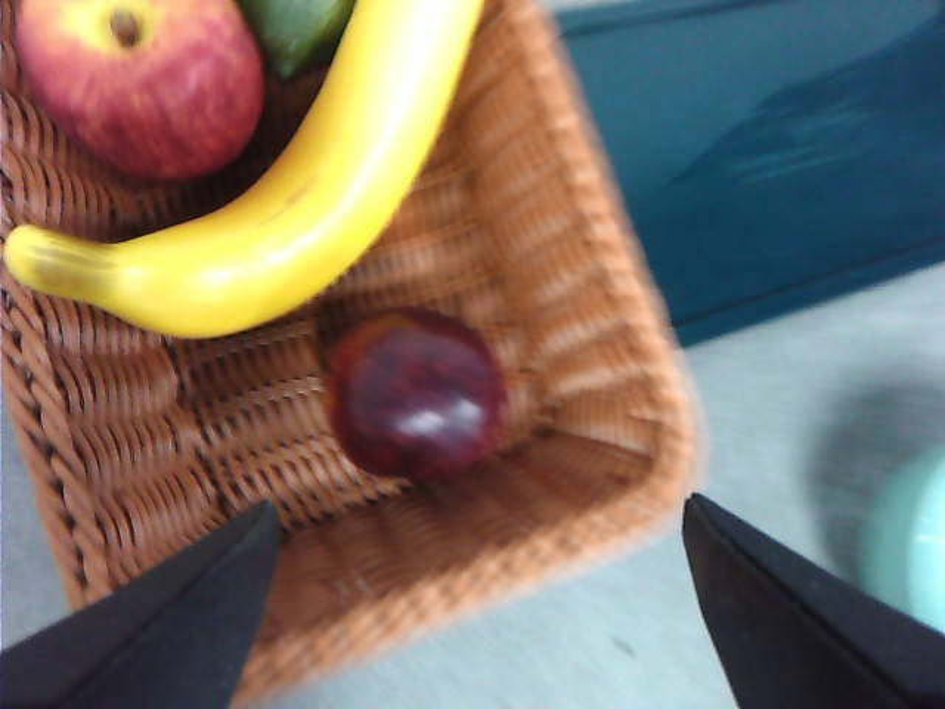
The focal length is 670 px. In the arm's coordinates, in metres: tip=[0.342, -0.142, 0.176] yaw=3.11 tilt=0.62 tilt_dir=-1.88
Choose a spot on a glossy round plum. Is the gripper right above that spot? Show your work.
Glossy round plum: at (415, 393)
Where the gripper would land: (424, 515)
Offset right in the image ≈ -0.007 m
Offset up in the image ≈ 0.036 m
Image right, in the arm's axes = (cos(yaw), sin(yaw)) = (cos(3.11), sin(3.11)) = (-1.000, 0.032)
Image up, in the arm's axes = (-sin(yaw), cos(yaw)) = (-0.032, -1.000)
Move = offset right × image right + offset up × image up = -0.007 × (-1.000, 0.032) + 0.036 × (-0.032, -1.000) = (0.006, -0.036) m
New position = tip + move = (0.342, -0.142) + (0.006, -0.036) = (0.348, -0.178) m
Distance to move = √(0.006² + (-0.036)²) = 0.036 m
Lined up (within 0.02 m)? 0.036 ≥ 0.02, so no
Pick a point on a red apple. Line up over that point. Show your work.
Red apple: at (141, 76)
Where the gripper would land: (424, 515)
Offset right in the image ≈ -0.089 m
Offset up in the image ≈ 0.126 m
Image right, in the arm's axes = (cos(yaw), sin(yaw)) = (cos(3.11), sin(3.11)) = (-1.000, 0.032)
Image up, in the arm's axes = (-sin(yaw), cos(yaw)) = (-0.032, -1.000)
Move = offset right × image right + offset up × image up = -0.089 × (-1.000, 0.032) + 0.126 × (-0.032, -1.000) = (0.085, -0.129) m
New position = tip + move = (0.342, -0.142) + (0.085, -0.129) = (0.427, -0.271) m
Distance to move = √(0.085² + (-0.129)²) = 0.154 m
Already lined up (within 0.02 m)? 0.154 ≥ 0.02, so no
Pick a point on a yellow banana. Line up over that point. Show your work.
Yellow banana: at (297, 194)
Where the gripper would land: (424, 515)
Offset right in the image ≈ -0.045 m
Offset up in the image ≈ 0.105 m
Image right, in the arm's axes = (cos(yaw), sin(yaw)) = (cos(3.11), sin(3.11)) = (-1.000, 0.032)
Image up, in the arm's axes = (-sin(yaw), cos(yaw)) = (-0.032, -1.000)
Move = offset right × image right + offset up × image up = -0.045 × (-1.000, 0.032) + 0.105 × (-0.032, -1.000) = (0.042, -0.106) m
New position = tip + move = (0.342, -0.142) + (0.042, -0.106) = (0.384, -0.248) m
Distance to move = √(0.042² + (-0.106)²) = 0.114 m
Already lined up (within 0.02 m)? 0.114 ≥ 0.02, so no
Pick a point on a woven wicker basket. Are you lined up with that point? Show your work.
Woven wicker basket: at (591, 296)
Where the gripper would land: (424, 515)
Offset right in the image ≈ 0.058 m
Offset up in the image ≈ 0.077 m
Image right, in the arm's axes = (cos(yaw), sin(yaw)) = (cos(3.11), sin(3.11)) = (-1.000, 0.032)
Image up, in the arm's axes = (-sin(yaw), cos(yaw)) = (-0.032, -1.000)
Move = offset right × image right + offset up × image up = 0.058 × (-1.000, 0.032) + 0.077 × (-0.032, -1.000) = (-0.060, -0.075) m
New position = tip + move = (0.342, -0.142) + (-0.060, -0.075) = (0.282, -0.217) m
Distance to move = √((-0.060)² + (-0.075)²) = 0.096 m
Lined up (within 0.02 m)? 0.096 ≥ 0.02, so no
